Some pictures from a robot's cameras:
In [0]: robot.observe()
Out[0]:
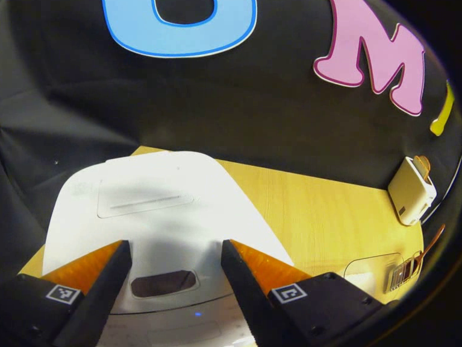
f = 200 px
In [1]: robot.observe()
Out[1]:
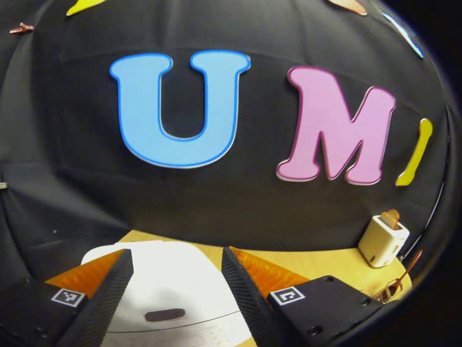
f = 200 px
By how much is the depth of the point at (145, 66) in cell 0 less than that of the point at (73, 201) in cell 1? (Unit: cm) 20.6cm.
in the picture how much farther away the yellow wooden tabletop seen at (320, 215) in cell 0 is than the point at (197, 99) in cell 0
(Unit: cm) Around 8.7cm.
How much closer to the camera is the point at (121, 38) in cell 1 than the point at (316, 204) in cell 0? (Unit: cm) 18.8cm.
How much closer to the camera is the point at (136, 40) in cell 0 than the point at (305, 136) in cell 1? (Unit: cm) 18.6cm.
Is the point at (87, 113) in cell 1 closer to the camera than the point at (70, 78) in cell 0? No.
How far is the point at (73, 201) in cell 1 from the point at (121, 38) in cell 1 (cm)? Around 64.7cm.
